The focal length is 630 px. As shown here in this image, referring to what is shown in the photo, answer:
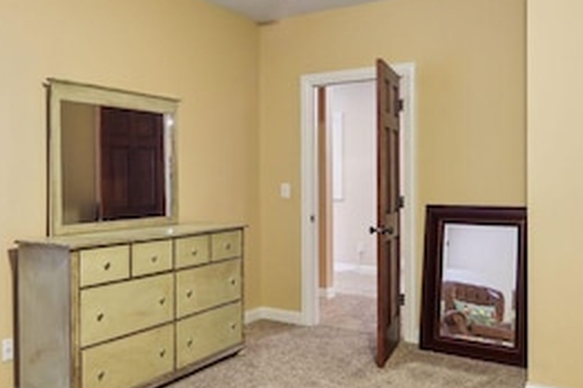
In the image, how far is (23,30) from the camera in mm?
3087

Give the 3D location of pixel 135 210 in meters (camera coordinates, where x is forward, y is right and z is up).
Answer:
(3.87, -1.00, -0.10)

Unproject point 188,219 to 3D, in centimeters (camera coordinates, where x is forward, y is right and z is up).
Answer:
(437, -75, -18)

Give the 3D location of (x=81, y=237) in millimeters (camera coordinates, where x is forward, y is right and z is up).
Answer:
(3209, -1126, -230)

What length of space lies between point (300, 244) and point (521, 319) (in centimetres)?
165

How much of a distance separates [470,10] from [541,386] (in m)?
2.43

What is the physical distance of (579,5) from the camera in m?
3.38

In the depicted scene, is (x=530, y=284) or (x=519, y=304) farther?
(x=519, y=304)

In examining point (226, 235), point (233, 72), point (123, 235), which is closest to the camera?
point (123, 235)

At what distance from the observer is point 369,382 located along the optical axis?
3781 mm

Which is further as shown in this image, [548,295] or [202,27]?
[202,27]

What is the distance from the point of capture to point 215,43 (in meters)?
4.67

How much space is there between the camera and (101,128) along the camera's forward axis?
3600 mm

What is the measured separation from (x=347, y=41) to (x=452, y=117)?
38.4 inches

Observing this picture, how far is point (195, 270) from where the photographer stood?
147 inches

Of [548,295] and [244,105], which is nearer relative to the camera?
[548,295]

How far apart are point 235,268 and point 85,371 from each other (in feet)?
4.57

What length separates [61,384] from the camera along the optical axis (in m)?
2.88

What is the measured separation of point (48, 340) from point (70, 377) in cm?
23

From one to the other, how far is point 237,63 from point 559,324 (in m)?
2.86

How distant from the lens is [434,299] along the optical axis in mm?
4600

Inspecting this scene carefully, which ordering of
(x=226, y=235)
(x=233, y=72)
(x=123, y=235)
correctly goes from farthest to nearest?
(x=233, y=72) > (x=226, y=235) > (x=123, y=235)

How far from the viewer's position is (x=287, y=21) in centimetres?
511
